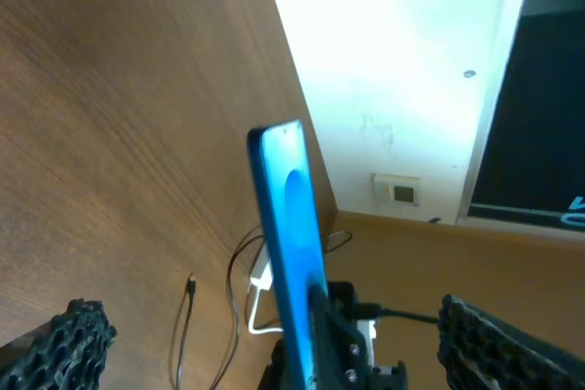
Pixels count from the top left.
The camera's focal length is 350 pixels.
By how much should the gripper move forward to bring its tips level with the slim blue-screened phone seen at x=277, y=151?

10 cm ahead.

